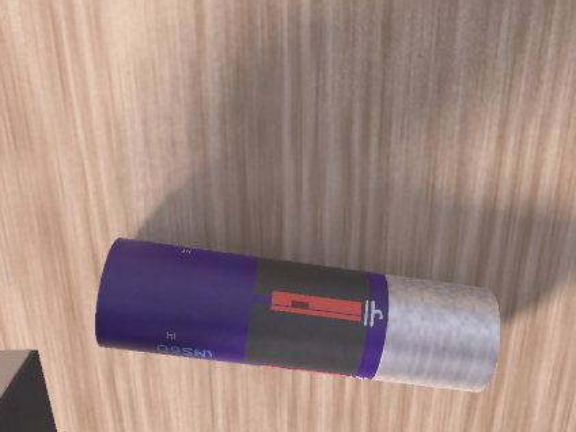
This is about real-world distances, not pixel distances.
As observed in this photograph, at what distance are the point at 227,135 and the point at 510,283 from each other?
58mm

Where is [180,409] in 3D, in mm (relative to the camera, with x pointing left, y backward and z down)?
(22, -137, 39)

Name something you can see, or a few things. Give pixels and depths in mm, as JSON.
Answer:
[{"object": "battery", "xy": [296, 315], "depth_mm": 107}]

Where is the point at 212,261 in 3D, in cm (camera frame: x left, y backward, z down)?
(1.2, -11.1, 0.7)

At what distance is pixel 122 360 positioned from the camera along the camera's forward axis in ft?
0.43

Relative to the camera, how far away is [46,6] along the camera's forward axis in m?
0.10

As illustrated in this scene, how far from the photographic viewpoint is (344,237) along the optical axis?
0.395 feet

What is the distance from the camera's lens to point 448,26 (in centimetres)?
10.5

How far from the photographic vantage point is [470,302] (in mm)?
112

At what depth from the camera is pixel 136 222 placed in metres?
0.12

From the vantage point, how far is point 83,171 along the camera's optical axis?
0.381ft

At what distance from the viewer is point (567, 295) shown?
0.12 m
